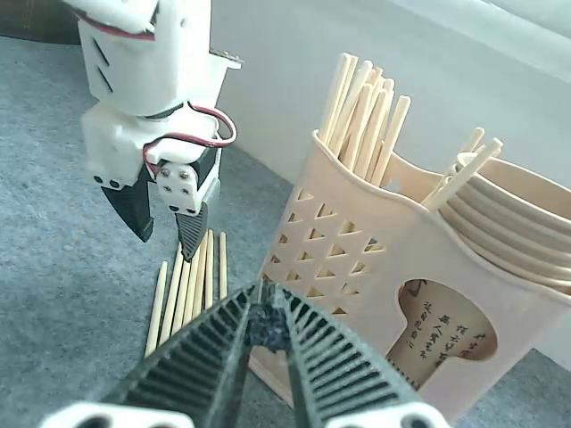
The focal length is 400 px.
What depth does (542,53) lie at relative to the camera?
0.358m

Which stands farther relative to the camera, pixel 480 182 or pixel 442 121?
pixel 442 121

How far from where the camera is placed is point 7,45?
0.557 metres

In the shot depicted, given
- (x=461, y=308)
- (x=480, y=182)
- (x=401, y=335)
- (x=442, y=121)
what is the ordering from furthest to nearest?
1. (x=442, y=121)
2. (x=401, y=335)
3. (x=461, y=308)
4. (x=480, y=182)

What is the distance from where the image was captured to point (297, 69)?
509 millimetres

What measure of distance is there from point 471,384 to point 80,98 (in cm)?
52.6

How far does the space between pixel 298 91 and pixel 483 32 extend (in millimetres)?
219

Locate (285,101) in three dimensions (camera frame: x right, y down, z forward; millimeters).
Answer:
(-14, -149, 528)

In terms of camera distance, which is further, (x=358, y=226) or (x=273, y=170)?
(x=273, y=170)

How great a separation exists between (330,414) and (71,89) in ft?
1.869

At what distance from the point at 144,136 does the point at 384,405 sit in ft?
0.587

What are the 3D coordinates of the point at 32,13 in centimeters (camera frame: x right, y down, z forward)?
(-38.6, -29.4, 58.5)

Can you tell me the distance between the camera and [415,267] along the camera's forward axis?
0.191 m

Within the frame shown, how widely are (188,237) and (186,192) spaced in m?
0.044

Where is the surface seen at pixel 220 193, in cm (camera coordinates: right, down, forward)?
(-8.4, -2.3, 44.9)

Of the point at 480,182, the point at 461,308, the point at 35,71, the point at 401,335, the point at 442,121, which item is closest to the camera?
the point at 480,182

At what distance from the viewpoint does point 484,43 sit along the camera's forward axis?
0.388 metres

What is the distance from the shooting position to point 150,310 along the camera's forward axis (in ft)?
0.905

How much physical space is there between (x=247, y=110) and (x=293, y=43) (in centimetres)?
11.0

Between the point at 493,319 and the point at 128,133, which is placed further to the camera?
the point at 128,133

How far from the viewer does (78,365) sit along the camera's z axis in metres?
0.226

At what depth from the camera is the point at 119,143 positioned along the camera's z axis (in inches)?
8.27

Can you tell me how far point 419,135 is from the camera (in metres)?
0.449
